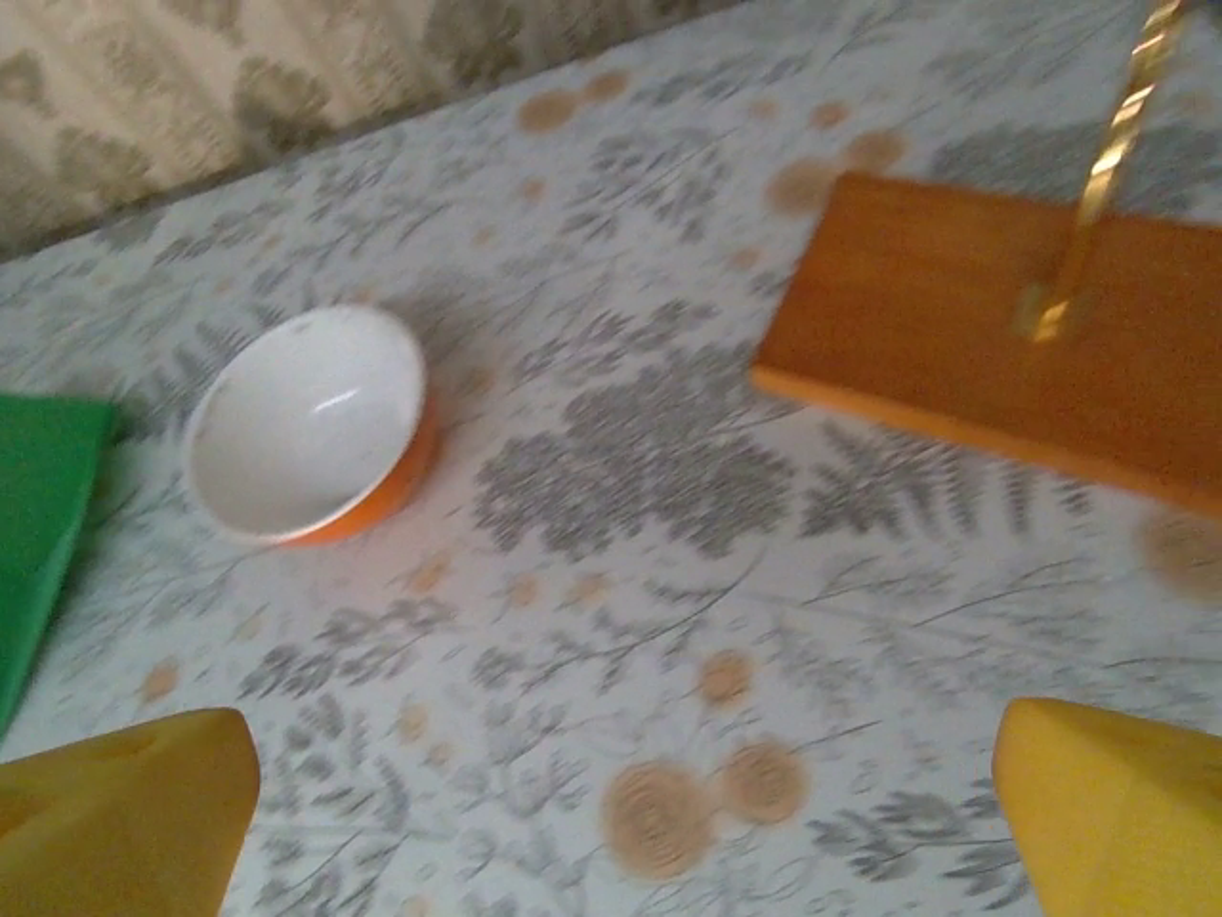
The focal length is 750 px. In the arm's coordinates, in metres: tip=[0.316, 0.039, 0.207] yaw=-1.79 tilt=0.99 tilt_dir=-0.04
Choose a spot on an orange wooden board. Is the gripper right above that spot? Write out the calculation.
Orange wooden board: pixel (993, 354)
Where the gripper would land: (770, 834)
Gap right in the image: about 0.109 m
Gap up in the image: about 0.168 m
Image right, in the arm's axes = (cos(yaw), sin(yaw)) = (cos(-1.79), sin(-1.79)) = (-0.217, -0.976)
Image up, in the arm's axes = (-sin(yaw), cos(yaw)) = (0.976, -0.217)
Move = gap right * image right + gap up * image up = 0.109 * (-0.217, -0.976) + 0.168 * (0.976, -0.217) = (0.140, -0.143) m
New position = tip + move = (0.316, 0.039) + (0.140, -0.143) = (0.456, -0.104) m
Length of the move = sqrt(0.140^2 + (-0.143)^2) = 0.200 m
Lined up (within 0.02 m)? 0.200 >= 0.02, so no
